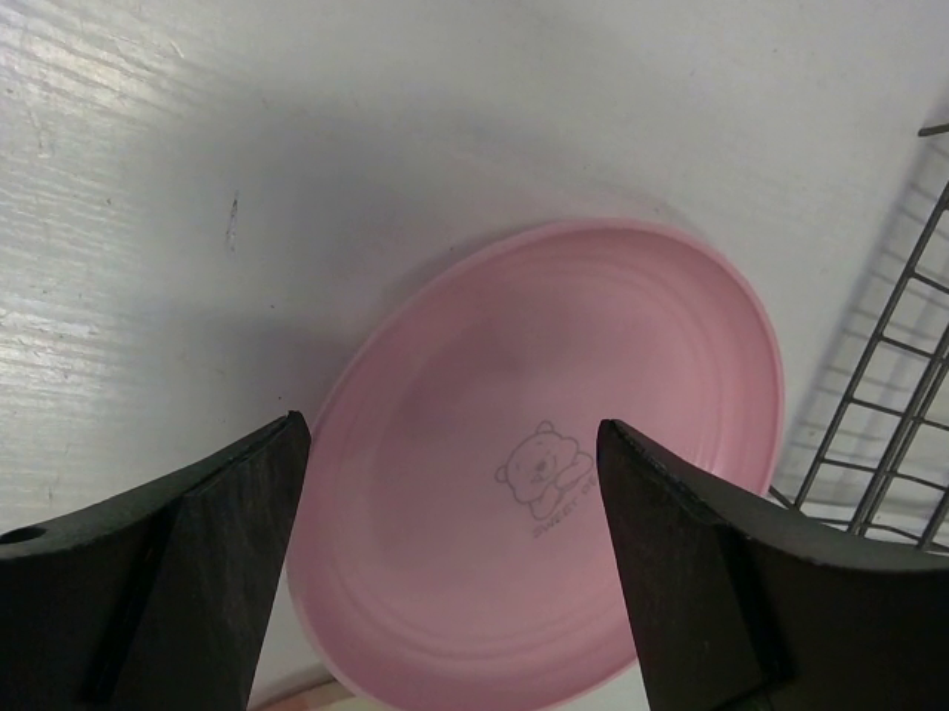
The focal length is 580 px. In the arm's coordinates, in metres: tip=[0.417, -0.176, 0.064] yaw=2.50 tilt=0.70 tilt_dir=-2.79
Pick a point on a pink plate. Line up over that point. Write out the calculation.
Pink plate: pixel (455, 584)
Spot straight below the gripper: (393, 371)
Offset right in the image ≈ 0.024 m
Offset up in the image ≈ -0.093 m
Image right, in the arm's axes = (cos(yaw), sin(yaw)) = (cos(2.50), sin(2.50)) = (-0.801, 0.598)
Image up, in the arm's axes = (-sin(yaw), cos(yaw)) = (-0.598, -0.801)
Move = offset right × image right + offset up × image up = 0.024 × (-0.801, 0.598) + (-0.093) × (-0.598, -0.801) = (0.036, 0.089) m
Goal = tip + move = (0.417, -0.176) + (0.036, 0.089) = (0.453, -0.087) m
Distance to move = √(0.036² + 0.089²) = 0.096 m
Lined up before the move (within 0.02 m)? 0.096 ≥ 0.02, so no
